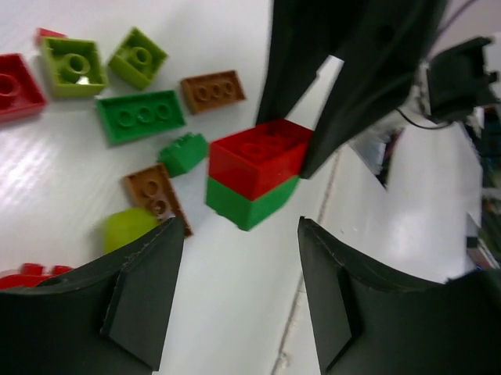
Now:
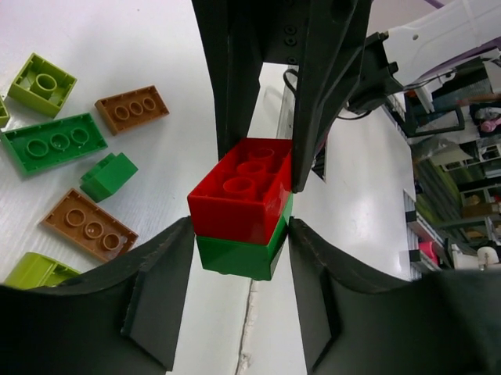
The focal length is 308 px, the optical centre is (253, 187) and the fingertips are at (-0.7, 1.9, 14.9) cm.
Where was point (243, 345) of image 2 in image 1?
[285, 344]
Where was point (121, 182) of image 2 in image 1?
[196, 161]
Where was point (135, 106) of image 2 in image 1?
[215, 88]
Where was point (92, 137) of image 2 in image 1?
[174, 114]
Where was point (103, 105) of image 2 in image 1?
[188, 83]
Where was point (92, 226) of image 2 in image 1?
[159, 204]
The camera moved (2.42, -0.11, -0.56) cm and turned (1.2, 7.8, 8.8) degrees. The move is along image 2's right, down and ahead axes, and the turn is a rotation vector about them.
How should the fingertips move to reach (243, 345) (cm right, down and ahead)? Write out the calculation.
Same point in image 1: (285, 344)
Lens distortion: small
Without the rotation = (285, 344) rotated by (-1.2, -7.8, -8.8) degrees = (267, 347)
Disparity in x = 267 - 243 = 24 px
Pixels from centre = 267 - 253 = 14 px
Depth = (focal length × move right - pixels from centre × move ahead) / disparity = (308 × 2.42 - 14 × (-0.56)) / 24 = (745.36 - (-7.84)) / 24 = 753.2 / 24 = 31.4 cm
Right of the camera ≈ -1.0 cm
Down from the camera ≈ 16.3 cm
Offset = (right, down, depth) - fingertips = (-1.0, 16.3, 31.4) - (-0.7, 1.9, 14.9) = (-0.3, 14.4, 16.5) cm
Would the fingertips close on that exact spot? no
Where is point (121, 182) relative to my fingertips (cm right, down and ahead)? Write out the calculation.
Same point in image 1: (196, 161)
Lens distortion: small
Without the rotation = (196, 161) rotated by (-1.2, -7.8, -8.8) degrees = (149, 179)
Disparity in x = 149 - 121 = 28 px
Pixels from centre = 149 - 253 = -104 px
Depth = (focal length × move right - pixels from centre × move ahead) / disparity = (308 × 2.42 - (-104) × (-0.56)) / 28 = (745.36 - 58.24) / 28 = 687.12 / 28 = 24.5 cm
Right of the camera = (x - centre x) × depth / focal length = (121 - 253) × 24.5 / 308 = -10.5 cm
Down from the camera = (y - centre y) × depth / focal length = (182 - 187) × 24.5 / 308 = -0.4 cm
Offset = (right, down, depth) - fingertips = (-10.5, -0.4, 24.5) - (-0.7, 1.9, 14.9) = (-9.8, -2.3, 9.6) cm
Would the fingertips close on that exact spot? no
